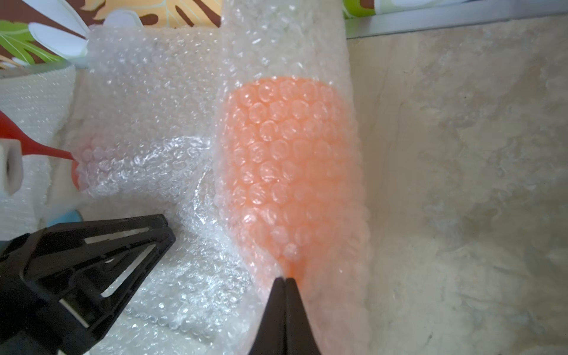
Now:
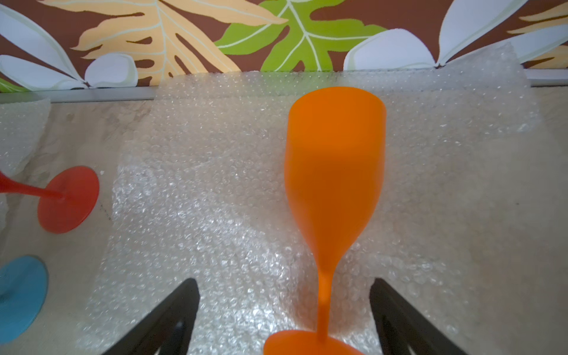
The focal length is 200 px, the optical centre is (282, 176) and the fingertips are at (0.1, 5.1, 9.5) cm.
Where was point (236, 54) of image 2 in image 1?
out of view
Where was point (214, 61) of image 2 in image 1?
[215, 6]
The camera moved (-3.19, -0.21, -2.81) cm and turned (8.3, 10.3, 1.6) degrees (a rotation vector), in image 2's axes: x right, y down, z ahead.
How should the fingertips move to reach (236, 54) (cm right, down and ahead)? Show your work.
Match in image 1: out of view, so can't triangulate
Estimated depth ≈ 24.7 cm
Right of the camera ≈ -5.7 cm
Down from the camera ≈ -14.1 cm
Offset = (right, down, depth) − fingertips = (-5.7, -14.1, 24.7) − (0.1, 5.1, 9.5) = (-5.8, -19.2, 15.2) cm
Between the fingers? no
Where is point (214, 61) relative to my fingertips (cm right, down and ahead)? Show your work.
Match in image 1: (215, 6)
Lens distortion: small
Without the rotation = (215, 6) rotated by (-8.3, -10.3, -1.6) degrees = (177, 42)
Shift in x = 177 − 214 = -37 px
Pixels from centre = 177 − 282 = -105 px
Depth = (focal length × move right − pixels from centre × move ahead) / shift = (200 × (-3.19) − (-105) × (-2.81)) / (-37) = (-638 − 295.05) / (-37) = -933.05 / (-37) = 25.2 cm
Right of the camera ≈ -8.5 cm
Down from the camera ≈ -13.6 cm
Offset = (right, down, depth) − fingertips = (-8.5, -13.6, 25.2) − (0.1, 5.1, 9.5) = (-8.6, -18.7, 15.7) cm
Between the fingers? no
